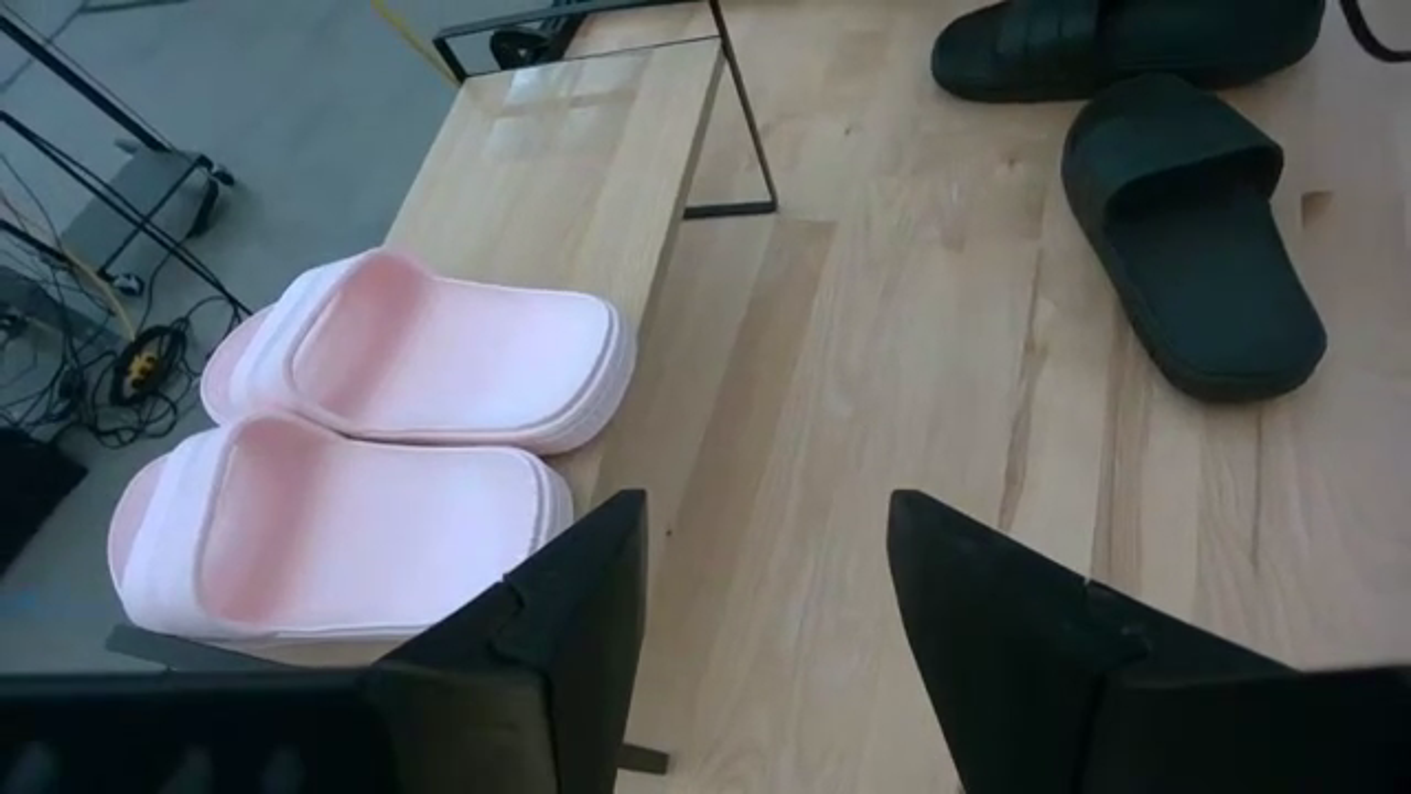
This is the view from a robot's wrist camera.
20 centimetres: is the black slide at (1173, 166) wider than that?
no
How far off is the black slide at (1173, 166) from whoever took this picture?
15.8 inches or so.
